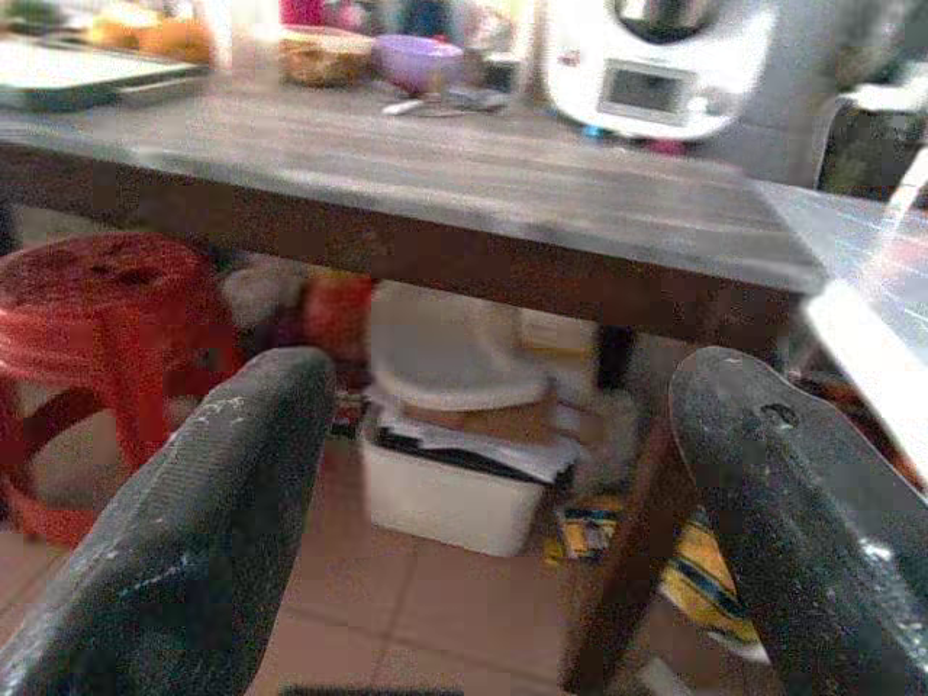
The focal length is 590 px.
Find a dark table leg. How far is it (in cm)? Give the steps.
Position in the image: (661, 503)
Edges: (609, 550), (662, 570)
Span in the image = √((662 − 609)² + (570 − 550)²) = 57 px
Real span ≈ 6.2 cm
Distance = focal length × real span / span in the image = 590 × 6.2 / 57 = 64.2 cm
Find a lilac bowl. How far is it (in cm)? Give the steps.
Position in the image: (416, 64)
Edges: (374, 60), (460, 70)
Span in the image = √((460 − 374)² + (70 − 60)²) = 87 px
Real span ≈ 13.1 cm
Distance = focal length × real span / span in the image = 590 × 13.1 / 87 = 88.8 cm
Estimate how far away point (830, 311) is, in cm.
45.4
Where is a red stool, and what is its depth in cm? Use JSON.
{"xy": [113, 318], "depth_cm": 74.2}
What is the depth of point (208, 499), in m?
0.060
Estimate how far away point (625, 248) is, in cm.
46.7
